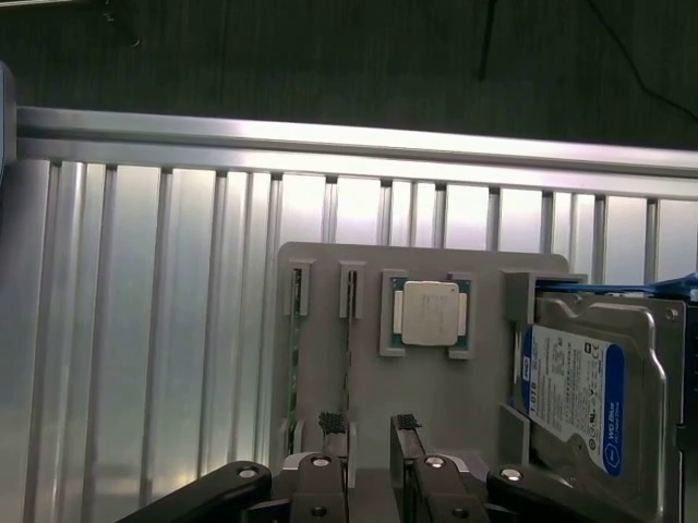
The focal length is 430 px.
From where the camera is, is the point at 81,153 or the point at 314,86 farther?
the point at 314,86

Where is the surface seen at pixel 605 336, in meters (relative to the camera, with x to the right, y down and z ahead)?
(0.121, 0.033, 0.200)

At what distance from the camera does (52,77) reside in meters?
1.132

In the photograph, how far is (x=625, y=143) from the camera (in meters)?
1.202

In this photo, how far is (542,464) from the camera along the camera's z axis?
0.841 feet

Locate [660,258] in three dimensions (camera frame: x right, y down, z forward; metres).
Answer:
(0.233, -0.006, 0.317)

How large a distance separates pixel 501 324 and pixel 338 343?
116 millimetres

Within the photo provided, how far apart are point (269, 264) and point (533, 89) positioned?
3.816ft

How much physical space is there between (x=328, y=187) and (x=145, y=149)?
0.135 m

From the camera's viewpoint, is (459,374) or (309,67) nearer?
(459,374)

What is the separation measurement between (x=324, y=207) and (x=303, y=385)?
127 mm

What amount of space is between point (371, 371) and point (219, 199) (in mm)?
164

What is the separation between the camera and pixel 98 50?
3.745ft

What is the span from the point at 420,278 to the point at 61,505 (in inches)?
11.73

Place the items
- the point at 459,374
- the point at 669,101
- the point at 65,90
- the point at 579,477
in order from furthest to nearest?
1. the point at 669,101
2. the point at 65,90
3. the point at 459,374
4. the point at 579,477

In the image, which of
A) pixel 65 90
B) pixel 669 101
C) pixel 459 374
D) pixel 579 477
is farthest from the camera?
pixel 669 101

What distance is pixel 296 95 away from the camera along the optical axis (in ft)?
3.792

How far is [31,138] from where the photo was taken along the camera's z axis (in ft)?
0.996

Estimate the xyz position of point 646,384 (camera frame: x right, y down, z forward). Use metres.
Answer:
(0.121, 0.048, 0.173)

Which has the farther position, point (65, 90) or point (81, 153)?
point (65, 90)

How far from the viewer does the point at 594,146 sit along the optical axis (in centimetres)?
31.7

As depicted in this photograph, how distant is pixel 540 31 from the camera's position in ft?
3.946

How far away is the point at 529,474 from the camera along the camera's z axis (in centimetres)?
9.9
